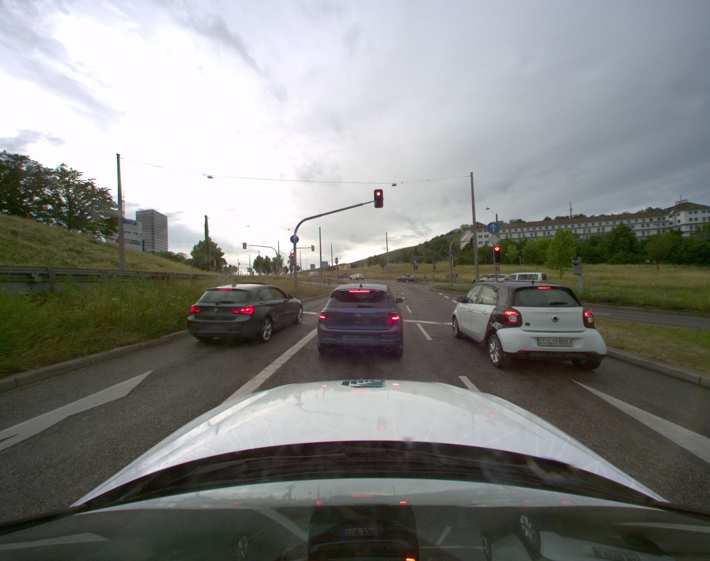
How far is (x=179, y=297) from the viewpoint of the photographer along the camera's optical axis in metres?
8.22

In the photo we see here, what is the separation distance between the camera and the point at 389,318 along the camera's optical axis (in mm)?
4959

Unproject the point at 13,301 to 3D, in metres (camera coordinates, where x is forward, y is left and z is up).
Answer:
(4.99, 6.50, -0.42)

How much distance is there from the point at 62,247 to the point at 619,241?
107 meters

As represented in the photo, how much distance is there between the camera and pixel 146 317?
22.5ft

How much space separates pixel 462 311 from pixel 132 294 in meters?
8.56

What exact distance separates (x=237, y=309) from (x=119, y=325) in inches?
110

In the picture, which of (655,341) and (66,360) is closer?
(66,360)

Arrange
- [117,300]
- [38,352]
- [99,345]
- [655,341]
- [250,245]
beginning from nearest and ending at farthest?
1. [38,352]
2. [99,345]
3. [655,341]
4. [117,300]
5. [250,245]

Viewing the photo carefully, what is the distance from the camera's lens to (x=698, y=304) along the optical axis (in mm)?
13059

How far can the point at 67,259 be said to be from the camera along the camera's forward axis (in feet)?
72.4

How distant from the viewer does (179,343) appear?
632 centimetres

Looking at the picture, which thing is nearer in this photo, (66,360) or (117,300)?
(66,360)

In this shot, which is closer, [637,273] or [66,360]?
[66,360]

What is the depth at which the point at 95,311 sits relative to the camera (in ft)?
19.7

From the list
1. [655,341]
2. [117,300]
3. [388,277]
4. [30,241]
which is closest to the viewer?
[655,341]

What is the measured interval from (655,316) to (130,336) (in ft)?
64.0

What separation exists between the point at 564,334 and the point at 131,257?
3983 cm

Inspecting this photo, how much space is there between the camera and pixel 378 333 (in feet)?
16.0

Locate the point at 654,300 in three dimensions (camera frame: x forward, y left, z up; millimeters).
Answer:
(14344, -15903, -1157)

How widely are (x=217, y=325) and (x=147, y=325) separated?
2.22 meters

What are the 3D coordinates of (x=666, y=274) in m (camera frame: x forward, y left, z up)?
(35.79, -41.34, 0.64)

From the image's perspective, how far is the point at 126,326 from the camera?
6.17 m
